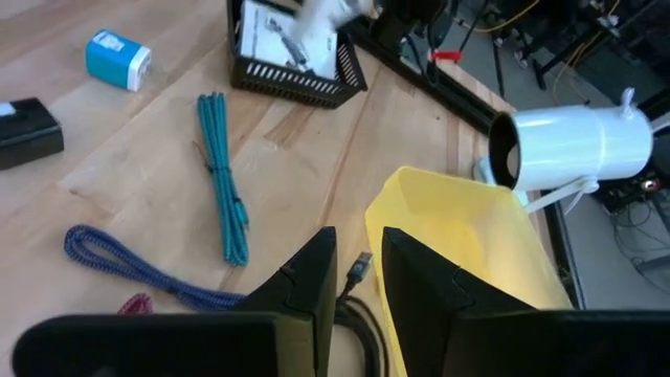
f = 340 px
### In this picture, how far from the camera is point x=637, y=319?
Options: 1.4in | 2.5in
1.4in

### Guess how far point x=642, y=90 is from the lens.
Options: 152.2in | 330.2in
152.2in

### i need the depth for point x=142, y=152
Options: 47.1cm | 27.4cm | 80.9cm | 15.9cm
27.4cm

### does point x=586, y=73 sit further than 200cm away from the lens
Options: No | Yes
Yes

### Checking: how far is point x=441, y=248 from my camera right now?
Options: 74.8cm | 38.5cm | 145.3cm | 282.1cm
38.5cm

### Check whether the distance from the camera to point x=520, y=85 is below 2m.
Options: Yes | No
No

